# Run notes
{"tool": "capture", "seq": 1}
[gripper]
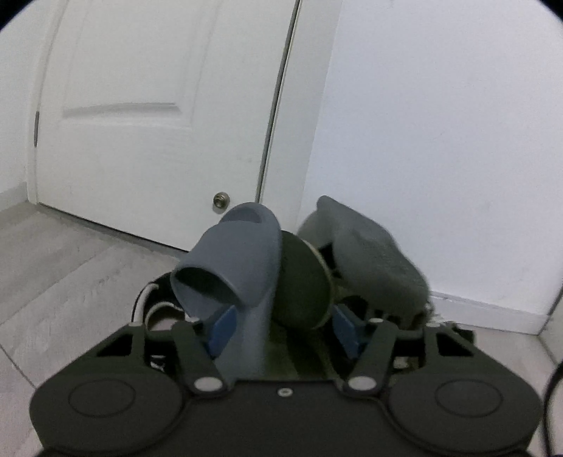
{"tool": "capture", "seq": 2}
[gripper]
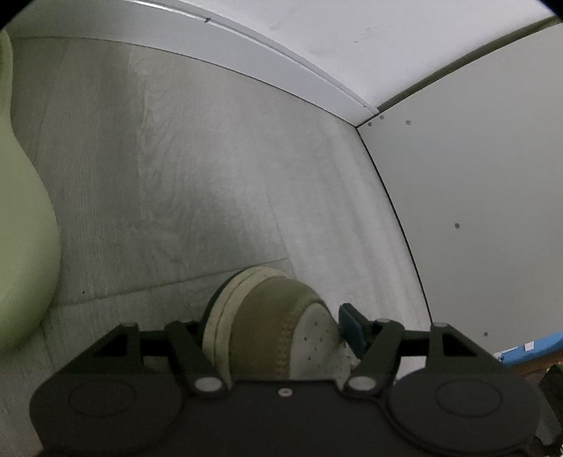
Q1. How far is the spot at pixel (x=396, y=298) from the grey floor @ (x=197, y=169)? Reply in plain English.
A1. Straight-line distance, the spot at pixel (x=396, y=298) to the grey floor @ (x=197, y=169): 0.323 m.

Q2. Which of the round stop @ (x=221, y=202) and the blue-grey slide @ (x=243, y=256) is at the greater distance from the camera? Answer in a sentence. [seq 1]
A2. Of the round stop @ (x=221, y=202) and the blue-grey slide @ (x=243, y=256), the one with the larger depth is the round stop.

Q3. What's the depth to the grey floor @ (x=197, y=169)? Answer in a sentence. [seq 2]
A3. Seen from the camera, the grey floor @ (x=197, y=169) lies at a depth of 0.192 m.

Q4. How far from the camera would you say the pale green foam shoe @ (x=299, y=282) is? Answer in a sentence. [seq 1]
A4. The pale green foam shoe @ (x=299, y=282) has a depth from the camera of 0.247 m.

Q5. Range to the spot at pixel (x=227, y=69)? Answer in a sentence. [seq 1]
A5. In camera coordinates, the spot at pixel (x=227, y=69) has a depth of 0.361 m.

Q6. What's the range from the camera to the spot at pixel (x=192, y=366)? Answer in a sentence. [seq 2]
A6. From where the picture was taken, the spot at pixel (x=192, y=366) is about 0.065 m away.

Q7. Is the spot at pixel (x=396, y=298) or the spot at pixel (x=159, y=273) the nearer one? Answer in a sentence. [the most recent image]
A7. Out of the spot at pixel (x=396, y=298) and the spot at pixel (x=159, y=273), closest to the camera is the spot at pixel (x=159, y=273).

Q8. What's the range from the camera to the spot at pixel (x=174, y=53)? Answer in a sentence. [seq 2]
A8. The scene depth at the spot at pixel (x=174, y=53) is 0.226 m.

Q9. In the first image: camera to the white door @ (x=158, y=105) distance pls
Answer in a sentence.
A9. The distance from the camera to the white door @ (x=158, y=105) is 0.399 m.

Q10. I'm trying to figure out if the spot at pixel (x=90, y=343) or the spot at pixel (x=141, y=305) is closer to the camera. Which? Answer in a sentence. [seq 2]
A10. From the camera's viewpoint, the closer of the spot at pixel (x=90, y=343) and the spot at pixel (x=141, y=305) is the spot at pixel (x=90, y=343).

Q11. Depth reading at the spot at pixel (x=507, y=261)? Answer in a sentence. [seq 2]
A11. The spot at pixel (x=507, y=261) lies at roughly 0.370 m from the camera.

